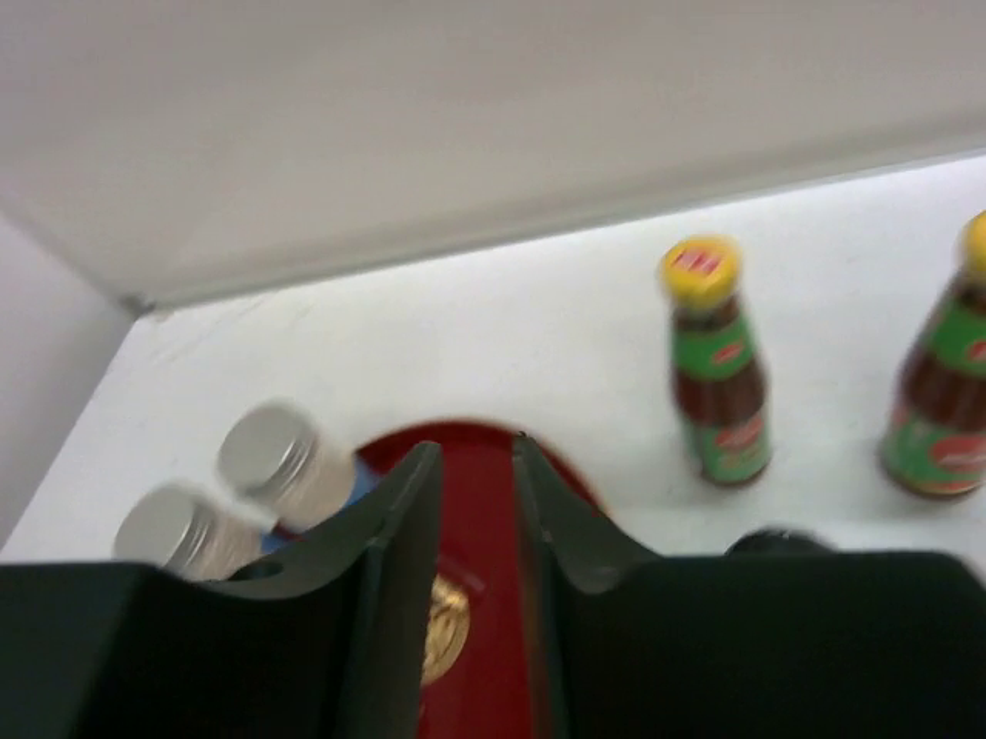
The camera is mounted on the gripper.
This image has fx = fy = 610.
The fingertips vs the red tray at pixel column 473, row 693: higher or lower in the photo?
higher
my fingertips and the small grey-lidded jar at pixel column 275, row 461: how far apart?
8.8 in
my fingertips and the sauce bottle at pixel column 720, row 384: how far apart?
7.5 in
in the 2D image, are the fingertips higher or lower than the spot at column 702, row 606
higher
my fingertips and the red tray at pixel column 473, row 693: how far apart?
11.3 in
